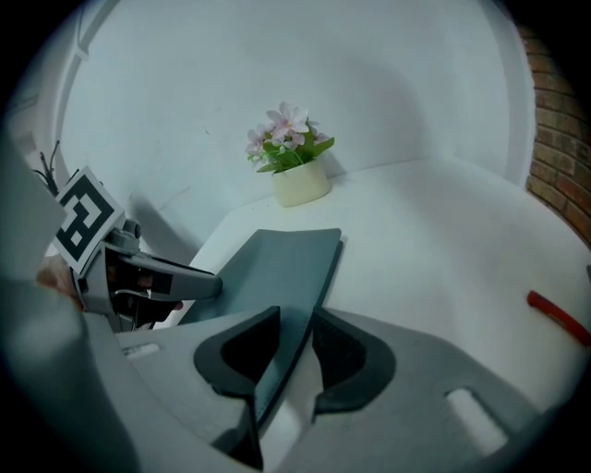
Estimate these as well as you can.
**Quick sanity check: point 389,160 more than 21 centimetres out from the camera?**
Yes.

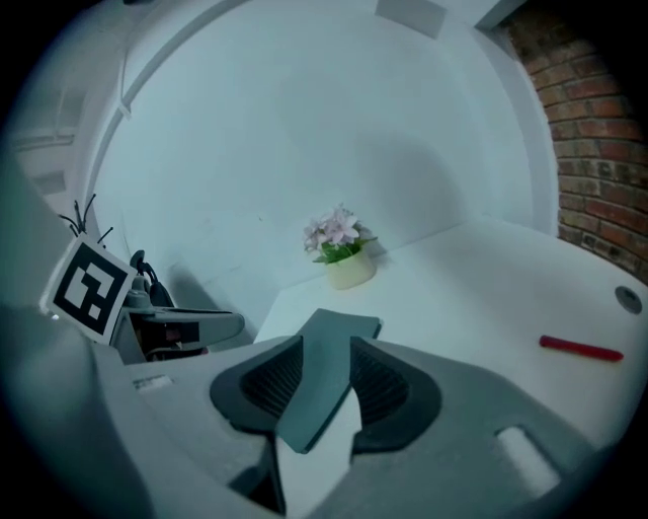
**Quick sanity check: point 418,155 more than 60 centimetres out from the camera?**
No.

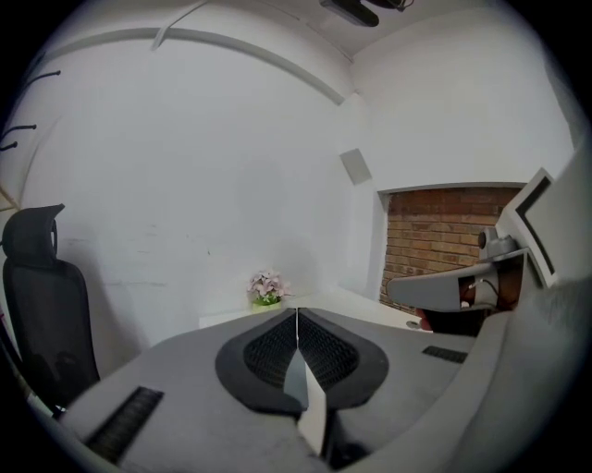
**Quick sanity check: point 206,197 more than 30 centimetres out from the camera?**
Yes.

